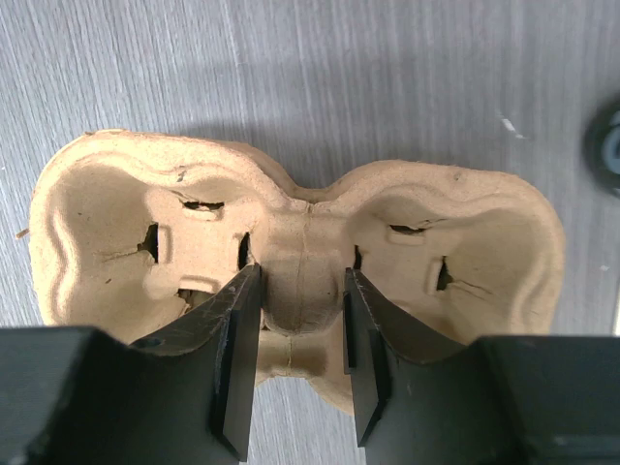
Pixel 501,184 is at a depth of 14.2cm.
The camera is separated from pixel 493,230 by 16.3cm.
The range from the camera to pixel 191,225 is 18.0cm.
